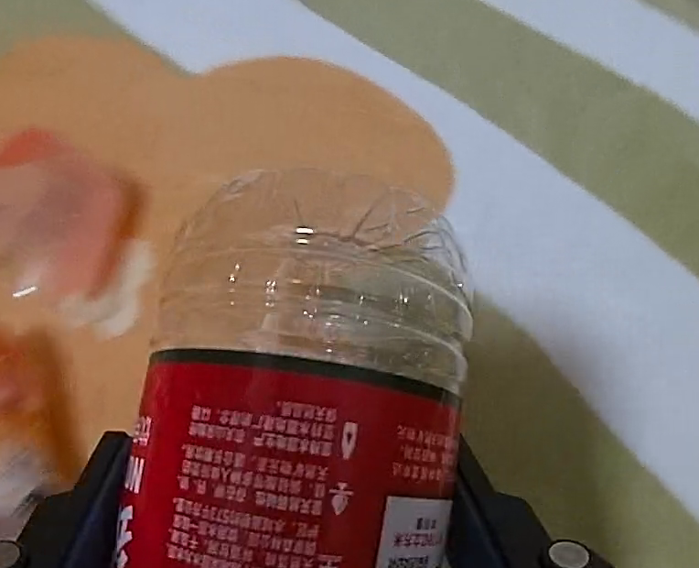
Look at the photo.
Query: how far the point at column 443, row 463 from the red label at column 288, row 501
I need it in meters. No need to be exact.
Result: 0.03
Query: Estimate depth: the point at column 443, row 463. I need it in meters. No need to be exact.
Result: 0.09
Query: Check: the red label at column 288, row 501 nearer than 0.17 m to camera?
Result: Yes
